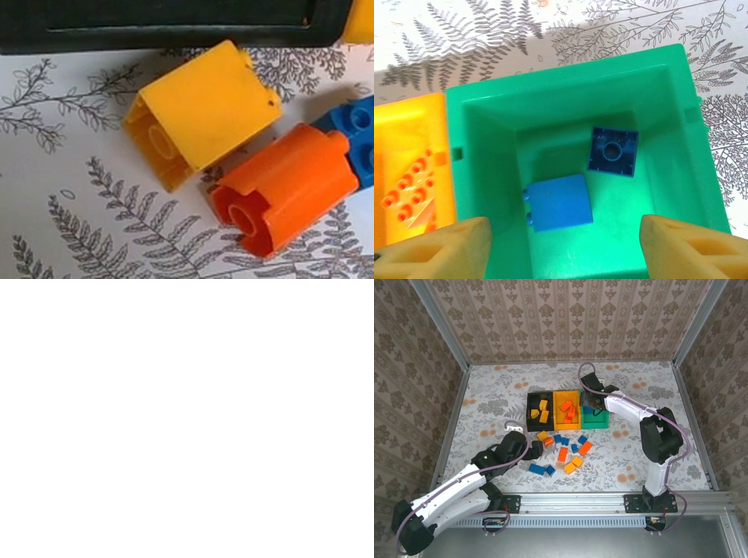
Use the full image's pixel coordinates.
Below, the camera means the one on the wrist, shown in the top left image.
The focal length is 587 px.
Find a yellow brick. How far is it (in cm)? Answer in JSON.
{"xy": [200, 111], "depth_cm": 18.7}
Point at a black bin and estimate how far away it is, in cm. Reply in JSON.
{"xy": [170, 5], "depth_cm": 18.9}
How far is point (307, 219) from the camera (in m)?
0.194
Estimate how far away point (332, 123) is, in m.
0.214
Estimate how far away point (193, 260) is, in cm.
20.7
